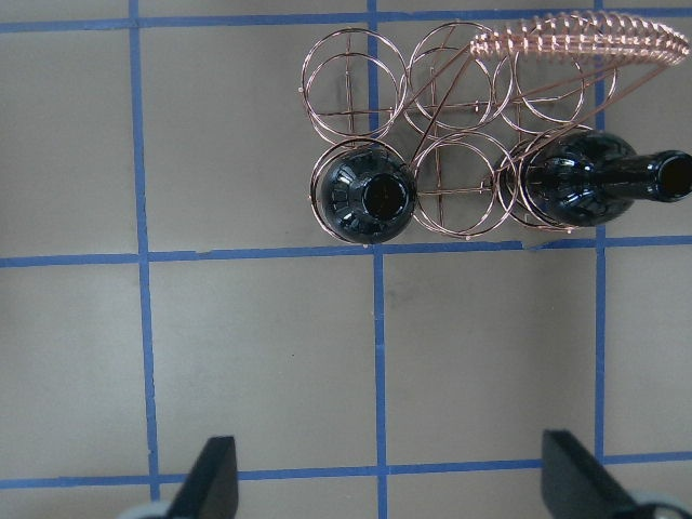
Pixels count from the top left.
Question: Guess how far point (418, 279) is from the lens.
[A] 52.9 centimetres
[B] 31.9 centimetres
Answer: [A] 52.9 centimetres

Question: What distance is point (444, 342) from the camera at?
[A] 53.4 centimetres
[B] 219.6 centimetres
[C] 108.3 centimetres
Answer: [A] 53.4 centimetres

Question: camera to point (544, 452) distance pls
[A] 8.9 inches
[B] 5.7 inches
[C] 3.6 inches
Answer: [B] 5.7 inches

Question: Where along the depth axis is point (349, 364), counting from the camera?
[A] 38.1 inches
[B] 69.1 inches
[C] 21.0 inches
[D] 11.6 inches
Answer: [C] 21.0 inches

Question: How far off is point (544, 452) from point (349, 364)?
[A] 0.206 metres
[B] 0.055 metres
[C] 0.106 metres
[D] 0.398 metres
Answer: [D] 0.398 metres

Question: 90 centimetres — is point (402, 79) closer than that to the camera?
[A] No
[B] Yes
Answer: [B] Yes

